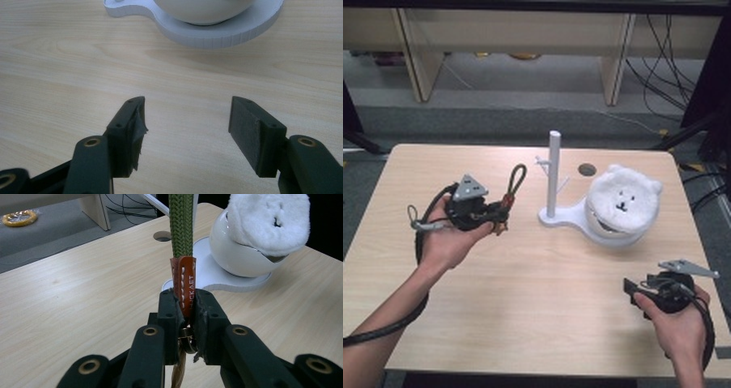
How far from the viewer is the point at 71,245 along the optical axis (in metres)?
1.47

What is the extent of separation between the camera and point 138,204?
1927 mm

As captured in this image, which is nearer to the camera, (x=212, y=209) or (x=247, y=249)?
(x=247, y=249)

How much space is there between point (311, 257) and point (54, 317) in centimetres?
51.8

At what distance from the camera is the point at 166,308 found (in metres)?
0.09

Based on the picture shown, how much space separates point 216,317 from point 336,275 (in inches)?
16.70

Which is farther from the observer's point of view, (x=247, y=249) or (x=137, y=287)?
(x=137, y=287)

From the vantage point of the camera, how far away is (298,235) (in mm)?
263

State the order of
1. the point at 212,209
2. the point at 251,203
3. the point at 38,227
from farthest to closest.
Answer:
1. the point at 38,227
2. the point at 212,209
3. the point at 251,203

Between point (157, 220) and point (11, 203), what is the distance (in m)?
0.89

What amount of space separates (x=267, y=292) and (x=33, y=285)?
1.336 ft

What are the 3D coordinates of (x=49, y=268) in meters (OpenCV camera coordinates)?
(-0.226, -0.042, 0.324)

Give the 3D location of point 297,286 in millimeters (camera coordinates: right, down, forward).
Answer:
(237, -9, 328)

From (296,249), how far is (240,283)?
95 mm

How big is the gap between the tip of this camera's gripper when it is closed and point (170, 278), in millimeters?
212

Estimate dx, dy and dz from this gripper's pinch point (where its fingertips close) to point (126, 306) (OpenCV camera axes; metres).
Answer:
(-0.081, 0.017, 0.164)

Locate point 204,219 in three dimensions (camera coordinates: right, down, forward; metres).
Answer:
(0.092, -0.197, 0.480)

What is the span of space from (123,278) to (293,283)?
320 millimetres

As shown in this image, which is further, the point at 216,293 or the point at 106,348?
the point at 216,293

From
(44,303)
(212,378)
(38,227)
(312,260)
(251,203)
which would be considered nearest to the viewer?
(212,378)

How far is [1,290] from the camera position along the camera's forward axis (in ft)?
0.94

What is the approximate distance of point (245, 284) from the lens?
30.6 cm

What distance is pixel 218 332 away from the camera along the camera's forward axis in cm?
7.7

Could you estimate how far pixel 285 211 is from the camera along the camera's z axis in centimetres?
26.4

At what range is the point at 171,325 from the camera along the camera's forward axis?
0.08 meters

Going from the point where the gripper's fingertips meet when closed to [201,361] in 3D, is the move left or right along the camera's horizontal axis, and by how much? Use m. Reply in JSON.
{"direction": "right", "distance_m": 0.030}

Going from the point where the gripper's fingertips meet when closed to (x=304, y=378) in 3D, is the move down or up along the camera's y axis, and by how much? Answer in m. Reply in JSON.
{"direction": "down", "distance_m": 0.020}
